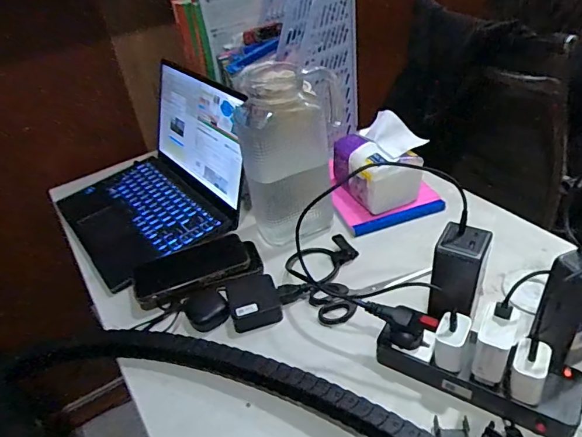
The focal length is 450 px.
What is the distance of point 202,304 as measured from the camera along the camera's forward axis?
0.610 m

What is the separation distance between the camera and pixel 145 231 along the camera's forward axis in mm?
762

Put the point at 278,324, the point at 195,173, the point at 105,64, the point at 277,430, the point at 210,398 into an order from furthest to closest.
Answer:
the point at 105,64 > the point at 195,173 > the point at 278,324 > the point at 210,398 > the point at 277,430

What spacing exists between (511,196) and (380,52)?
619mm

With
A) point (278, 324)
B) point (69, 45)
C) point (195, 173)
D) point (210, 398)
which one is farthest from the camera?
point (195, 173)

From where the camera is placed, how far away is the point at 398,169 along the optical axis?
695 millimetres

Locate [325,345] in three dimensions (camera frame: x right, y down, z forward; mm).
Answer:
(43, 157, 551)

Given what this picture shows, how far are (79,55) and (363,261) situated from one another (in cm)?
60.7

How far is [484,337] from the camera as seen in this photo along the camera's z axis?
0.406 m

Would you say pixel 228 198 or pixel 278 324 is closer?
pixel 278 324

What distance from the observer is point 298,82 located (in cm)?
61.5

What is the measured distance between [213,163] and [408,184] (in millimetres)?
341

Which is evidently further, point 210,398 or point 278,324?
point 278,324

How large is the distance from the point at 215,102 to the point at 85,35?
261mm

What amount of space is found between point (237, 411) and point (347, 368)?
133 millimetres

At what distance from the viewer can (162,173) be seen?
2.955 feet

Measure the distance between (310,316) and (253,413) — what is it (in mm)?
149

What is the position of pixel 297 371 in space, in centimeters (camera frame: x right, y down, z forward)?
(0.7, 16.1, 46.8)

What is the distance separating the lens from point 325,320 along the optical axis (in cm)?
57.5

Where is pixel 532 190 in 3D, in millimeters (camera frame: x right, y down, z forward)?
(549, -63, 1013)

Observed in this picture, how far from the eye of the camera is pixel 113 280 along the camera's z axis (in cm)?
68.9

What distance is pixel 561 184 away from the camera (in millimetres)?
984

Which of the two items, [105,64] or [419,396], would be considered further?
[105,64]
